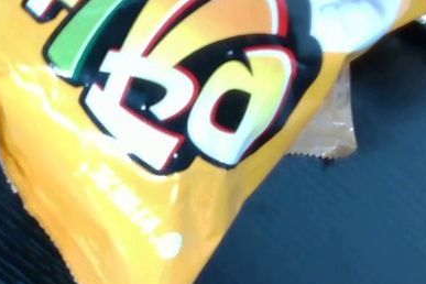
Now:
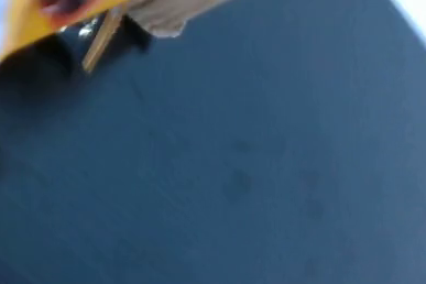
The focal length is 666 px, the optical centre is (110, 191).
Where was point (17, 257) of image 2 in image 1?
[389, 216]
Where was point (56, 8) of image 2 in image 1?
out of view
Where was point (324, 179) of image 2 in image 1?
out of view
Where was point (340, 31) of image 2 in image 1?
out of view
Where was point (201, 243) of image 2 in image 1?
out of view
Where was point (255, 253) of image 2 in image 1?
out of view
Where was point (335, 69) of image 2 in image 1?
out of view
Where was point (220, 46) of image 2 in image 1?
out of view
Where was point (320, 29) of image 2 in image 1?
out of view
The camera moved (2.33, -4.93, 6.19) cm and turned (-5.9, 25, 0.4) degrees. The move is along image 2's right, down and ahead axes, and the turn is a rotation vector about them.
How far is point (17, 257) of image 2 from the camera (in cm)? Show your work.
In image 1: (389, 216)
Lens distortion: small
Without the rotation = (389, 216) rotated by (5.9, -25, -0.4) degrees = (83, 146)
Parallax in y = 146 - 257 = -111 px
Pixels from centre = 146 - 191 = -45 px
Depth = (focal length * move down - pixels from centre * move ahead) / parallax = (666 * (-4.93) - (-45) * 6.19) / (-111) = (-3283.38 - (-278.55)) / (-111) = -3004.83 / (-111) = 27.1 cm
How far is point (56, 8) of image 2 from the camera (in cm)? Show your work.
In image 1: out of view, so can't triangulate
Estimated depth: about 22.2 cm
